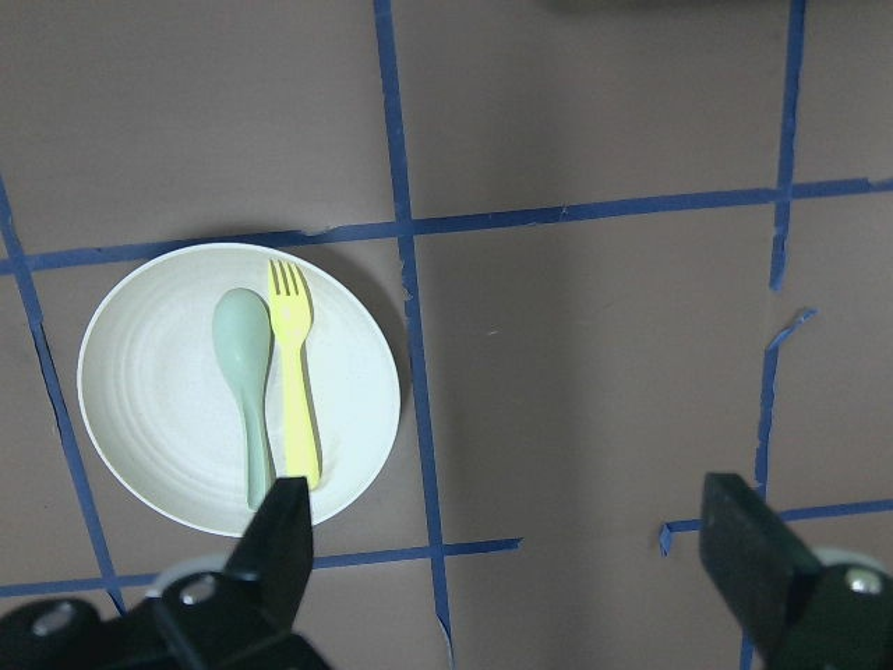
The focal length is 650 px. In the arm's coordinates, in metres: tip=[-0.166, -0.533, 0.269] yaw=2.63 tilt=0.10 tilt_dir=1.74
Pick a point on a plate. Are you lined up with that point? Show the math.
Plate: pixel (162, 419)
Where the gripper would land: (458, 275)
Gap right in the picture ≈ -0.201 m
Gap up in the picture ≈ -0.094 m
Picture right, in the arm's axes = (cos(yaw), sin(yaw)) = (cos(2.63), sin(2.63)) = (-0.872, 0.490)
Picture up, in the arm's axes = (-sin(yaw), cos(yaw)) = (-0.490, -0.872)
Move = gap right × picture right + gap up × picture up = -0.201 × (-0.872, 0.490) + (-0.094) × (-0.490, -0.872) = (0.221, -0.017) m
Goal = tip + move = (-0.166, -0.533) + (0.221, -0.017) = (0.055, -0.550) m
Length of the move = √(0.221² + (-0.017)²) = 0.222 m
Lined up (within 0.02 m)? 0.222 ≥ 0.02, so no
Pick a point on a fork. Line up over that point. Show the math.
Fork: pixel (289, 299)
Where the gripper would land: (458, 275)
Gap right in the picture ≈ -0.107 m
Gap up in the picture ≈ -0.010 m
Picture right, in the arm's axes = (cos(yaw), sin(yaw)) = (cos(2.63), sin(2.63)) = (-0.872, 0.490)
Picture up, in the arm's axes = (-sin(yaw), cos(yaw)) = (-0.490, -0.872)
Move = gap right × picture right + gap up × picture up = -0.107 × (-0.872, 0.490) + (-0.010) × (-0.490, -0.872) = (0.098, -0.044) m
Goal = tip + move = (-0.166, -0.533) + (0.098, -0.044) = (-0.068, -0.577) m
Length of the move = √(0.098² + (-0.044)²) = 0.107 m
Lined up to begin with (within 0.02 m)? 0.107 ≥ 0.02, so no
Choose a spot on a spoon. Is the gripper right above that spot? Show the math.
Spoon: pixel (240, 328)
Where the gripper would land: (458, 275)
Gap right in the picture ≈ -0.137 m
Gap up in the picture ≈ -0.028 m
Picture right, in the arm's axes = (cos(yaw), sin(yaw)) = (cos(2.63), sin(2.63)) = (-0.872, 0.490)
Picture up, in the arm's axes = (-sin(yaw), cos(yaw)) = (-0.490, -0.872)
Move = gap right × picture right + gap up × picture up = -0.137 × (-0.872, 0.490) + (-0.028) × (-0.490, -0.872) = (0.133, -0.043) m
Goal = tip + move = (-0.166, -0.533) + (0.133, -0.043) = (-0.033, -0.576) m
Length of the move = √(0.133² + (-0.043)²) = 0.140 m
Lined up (within 0.02 m)? 0.140 ≥ 0.02, so no
